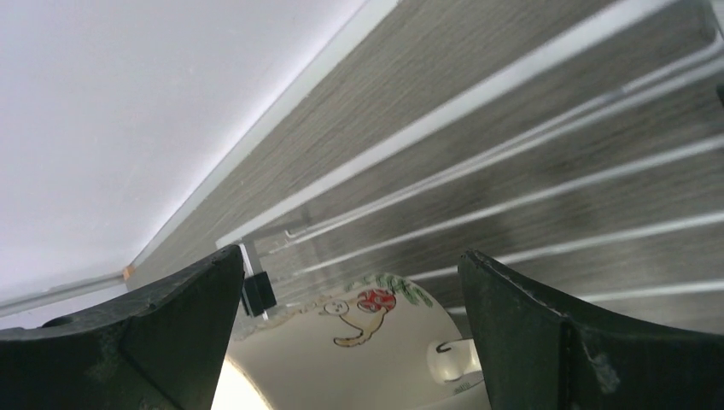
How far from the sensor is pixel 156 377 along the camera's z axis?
0.08 meters

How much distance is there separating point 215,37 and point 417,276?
0.22m

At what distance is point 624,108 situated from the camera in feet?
0.55

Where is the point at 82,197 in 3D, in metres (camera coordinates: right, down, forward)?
(-0.326, -0.014, 0.433)

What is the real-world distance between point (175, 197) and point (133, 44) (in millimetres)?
335

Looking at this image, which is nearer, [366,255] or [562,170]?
[562,170]

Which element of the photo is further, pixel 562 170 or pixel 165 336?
pixel 562 170

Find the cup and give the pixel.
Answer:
(341, 342)

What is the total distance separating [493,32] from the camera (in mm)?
202

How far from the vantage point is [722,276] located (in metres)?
0.16

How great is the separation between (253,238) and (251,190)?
5.7 centimetres

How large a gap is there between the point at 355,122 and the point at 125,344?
237 millimetres

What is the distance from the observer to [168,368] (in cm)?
8.9

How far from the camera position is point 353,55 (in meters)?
0.27

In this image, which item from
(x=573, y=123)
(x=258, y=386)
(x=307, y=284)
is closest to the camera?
(x=258, y=386)

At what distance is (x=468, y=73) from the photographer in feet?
0.71

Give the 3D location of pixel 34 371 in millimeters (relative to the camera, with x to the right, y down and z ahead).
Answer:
(-46, 23, 52)

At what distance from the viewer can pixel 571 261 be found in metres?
0.20
